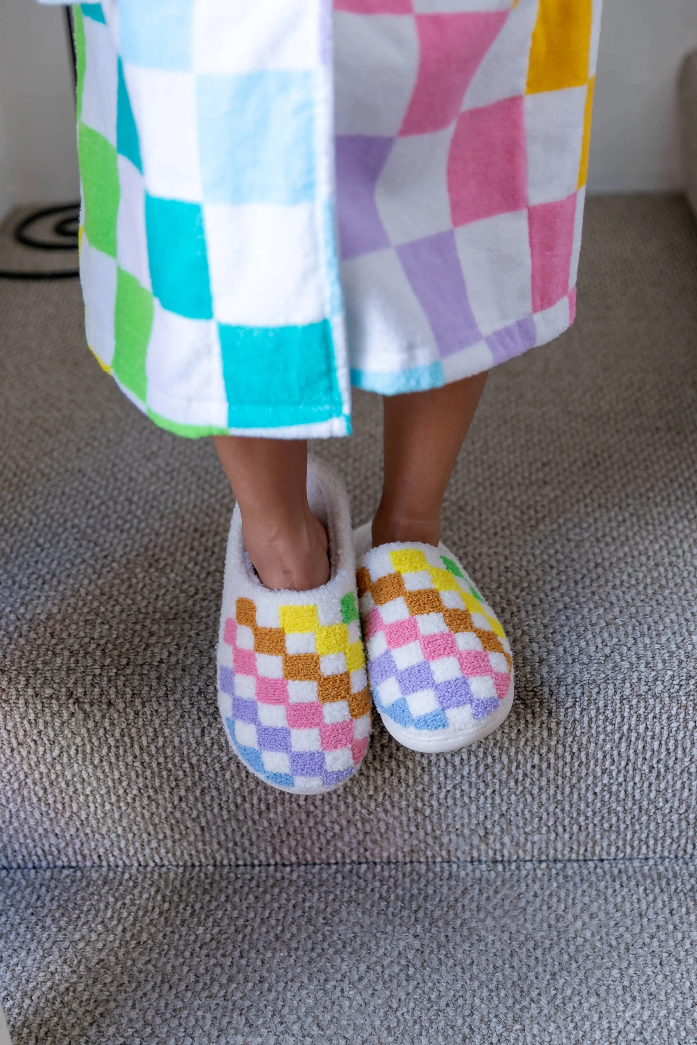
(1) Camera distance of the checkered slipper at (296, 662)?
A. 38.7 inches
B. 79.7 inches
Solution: A
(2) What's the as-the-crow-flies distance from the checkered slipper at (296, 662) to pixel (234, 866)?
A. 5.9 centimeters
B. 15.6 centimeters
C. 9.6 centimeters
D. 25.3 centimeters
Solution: D
